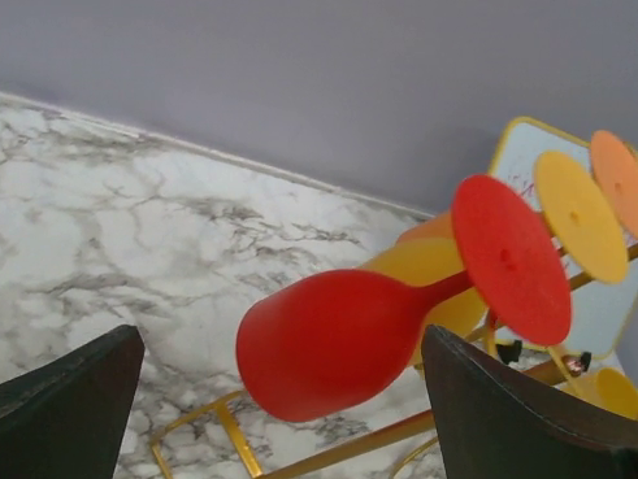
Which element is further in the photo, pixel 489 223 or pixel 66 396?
pixel 489 223

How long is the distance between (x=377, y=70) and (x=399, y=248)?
308mm

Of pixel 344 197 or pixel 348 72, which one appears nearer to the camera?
pixel 348 72

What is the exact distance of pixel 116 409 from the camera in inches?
4.90

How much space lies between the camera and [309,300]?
26.6cm

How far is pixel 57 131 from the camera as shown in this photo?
543mm

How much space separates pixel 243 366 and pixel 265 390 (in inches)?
0.85

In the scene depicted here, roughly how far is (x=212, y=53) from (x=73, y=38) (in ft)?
0.440

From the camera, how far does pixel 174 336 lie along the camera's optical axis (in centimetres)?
48.3

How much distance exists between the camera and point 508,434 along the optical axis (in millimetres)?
87

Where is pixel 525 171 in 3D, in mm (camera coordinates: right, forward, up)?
(250, 627, 81)

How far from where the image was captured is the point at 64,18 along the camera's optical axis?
481 millimetres

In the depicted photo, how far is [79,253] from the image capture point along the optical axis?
0.480 m

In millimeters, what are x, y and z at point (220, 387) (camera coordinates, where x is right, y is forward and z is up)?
(-95, 478, -142)

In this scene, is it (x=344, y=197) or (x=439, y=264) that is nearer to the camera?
(x=439, y=264)

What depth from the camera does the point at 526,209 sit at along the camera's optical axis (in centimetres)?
23.2

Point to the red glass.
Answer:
(338, 338)

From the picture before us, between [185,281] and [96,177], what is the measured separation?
14.7cm
